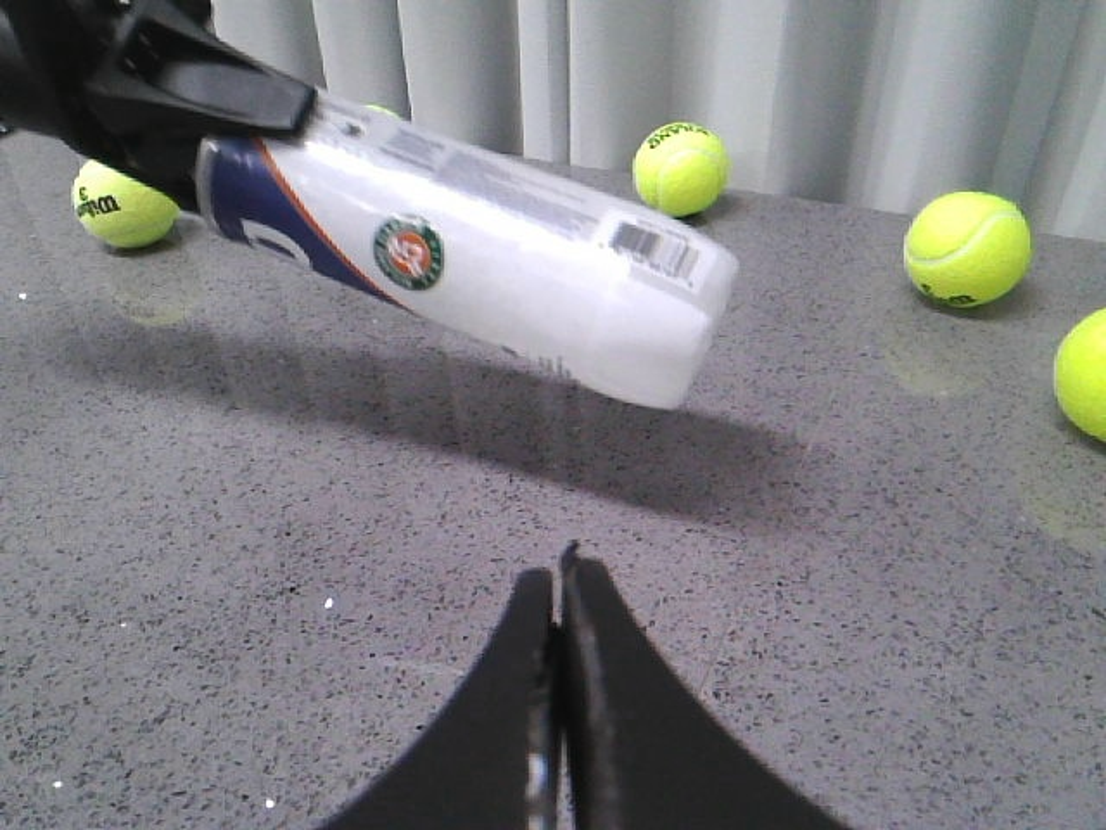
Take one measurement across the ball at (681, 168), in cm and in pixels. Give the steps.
Actual size ≈ 6.8 cm
Endpoints: (640, 148), (723, 190)
Size in the image = √((723 - 640)² + (190 - 148)²) = 93 px
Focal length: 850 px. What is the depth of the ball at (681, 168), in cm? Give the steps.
Distance = focal length · actual size / size in the image = 850 · 6.8 / 93 = 62.2 cm
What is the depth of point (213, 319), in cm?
53.7
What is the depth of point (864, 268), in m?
0.57
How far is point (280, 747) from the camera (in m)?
0.29
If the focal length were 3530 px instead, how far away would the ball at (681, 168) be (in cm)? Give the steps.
Distance = focal length · actual size / size in the image = 3530 · 6.8 / 93 = 258.1 cm
